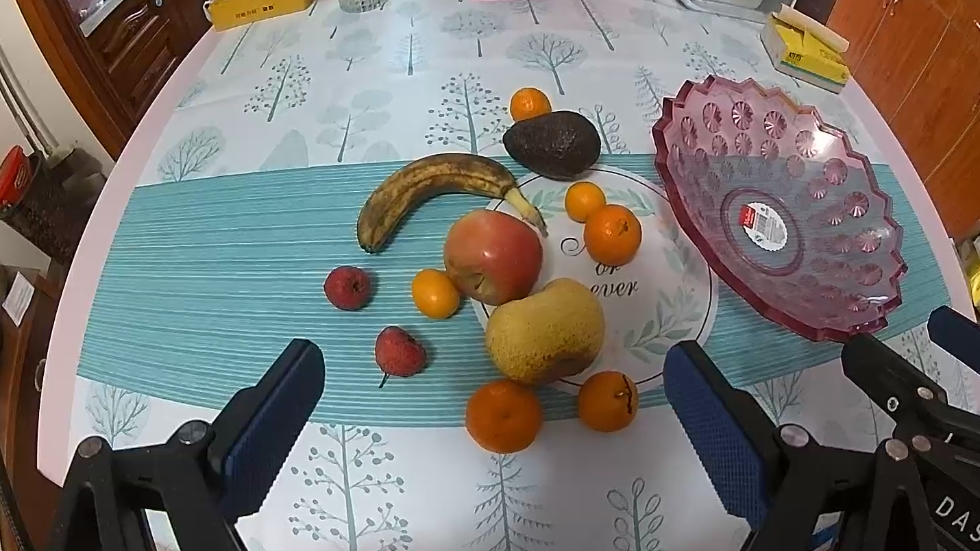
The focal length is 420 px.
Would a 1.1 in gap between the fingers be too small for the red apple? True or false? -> True.
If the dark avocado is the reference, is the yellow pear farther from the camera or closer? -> closer
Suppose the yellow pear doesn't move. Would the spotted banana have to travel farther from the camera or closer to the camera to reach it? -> closer
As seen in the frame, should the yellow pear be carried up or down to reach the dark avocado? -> up
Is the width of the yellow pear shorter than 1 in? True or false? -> False.
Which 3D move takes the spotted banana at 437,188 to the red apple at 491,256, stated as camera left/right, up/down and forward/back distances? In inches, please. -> right by 2, down by 2 and back by 3
